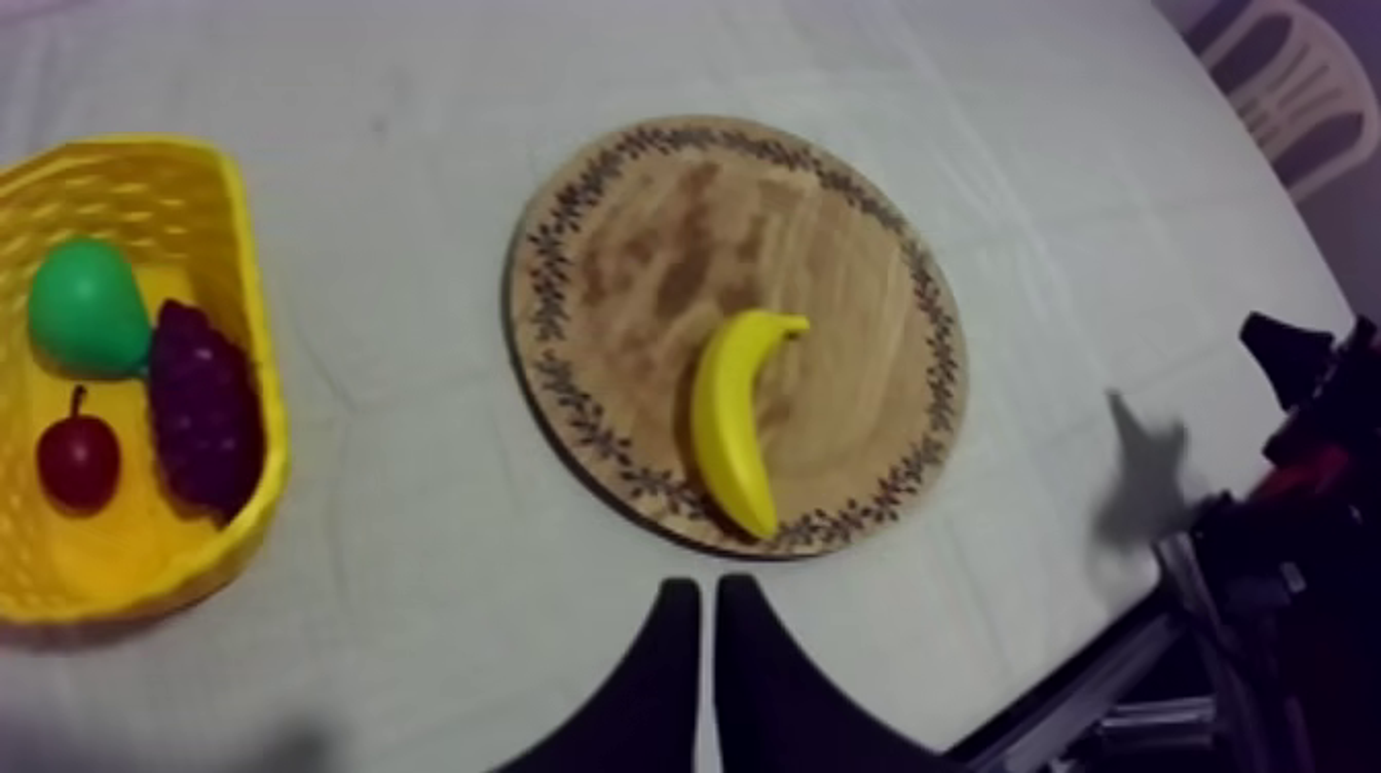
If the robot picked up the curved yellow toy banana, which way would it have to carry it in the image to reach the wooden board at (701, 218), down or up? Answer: up
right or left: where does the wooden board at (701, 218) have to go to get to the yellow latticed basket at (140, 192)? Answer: left
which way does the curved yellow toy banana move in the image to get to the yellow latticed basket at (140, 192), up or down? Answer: up
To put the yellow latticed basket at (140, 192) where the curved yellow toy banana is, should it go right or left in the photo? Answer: right
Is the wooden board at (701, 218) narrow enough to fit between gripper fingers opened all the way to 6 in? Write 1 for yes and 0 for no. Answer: 0
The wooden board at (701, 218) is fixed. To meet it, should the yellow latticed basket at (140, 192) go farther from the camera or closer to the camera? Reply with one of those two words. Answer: farther
